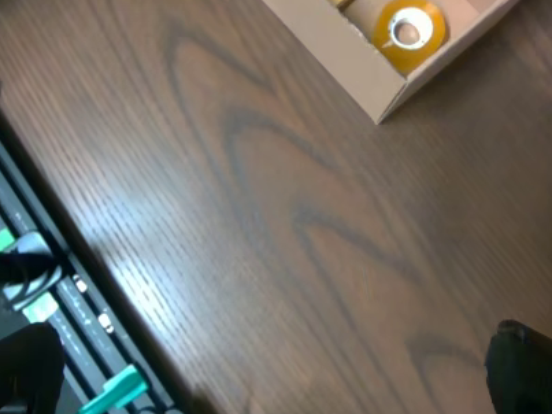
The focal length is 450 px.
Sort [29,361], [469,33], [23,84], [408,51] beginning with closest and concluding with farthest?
1. [29,361]
2. [469,33]
3. [408,51]
4. [23,84]

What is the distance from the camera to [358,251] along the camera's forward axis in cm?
36.1

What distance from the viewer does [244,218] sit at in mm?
367

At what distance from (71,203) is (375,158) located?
10.16 inches

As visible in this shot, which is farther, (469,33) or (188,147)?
(188,147)

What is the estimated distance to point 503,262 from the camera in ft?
1.171

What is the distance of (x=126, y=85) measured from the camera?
0.379 m

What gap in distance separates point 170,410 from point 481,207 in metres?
0.290

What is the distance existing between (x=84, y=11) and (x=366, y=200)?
0.297 m

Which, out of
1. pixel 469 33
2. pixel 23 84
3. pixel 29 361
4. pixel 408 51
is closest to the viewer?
pixel 29 361

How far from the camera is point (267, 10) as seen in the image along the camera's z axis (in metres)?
0.378

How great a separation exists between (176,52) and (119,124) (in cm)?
7.8

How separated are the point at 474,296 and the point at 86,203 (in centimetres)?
32.6

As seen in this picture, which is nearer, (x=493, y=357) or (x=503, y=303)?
(x=493, y=357)

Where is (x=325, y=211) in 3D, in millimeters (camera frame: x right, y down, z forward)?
(40, 4, 365)

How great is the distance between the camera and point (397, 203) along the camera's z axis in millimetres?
363

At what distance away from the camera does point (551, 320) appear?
35.2 centimetres

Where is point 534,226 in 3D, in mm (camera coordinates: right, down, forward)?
(207, 16, 358)

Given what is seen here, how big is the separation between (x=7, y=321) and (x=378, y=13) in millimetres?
403

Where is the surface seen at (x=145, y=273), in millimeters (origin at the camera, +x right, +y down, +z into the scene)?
(-107, 55, 366)

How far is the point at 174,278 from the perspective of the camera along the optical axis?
0.365m

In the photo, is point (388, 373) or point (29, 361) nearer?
point (29, 361)

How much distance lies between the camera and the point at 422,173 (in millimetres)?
364
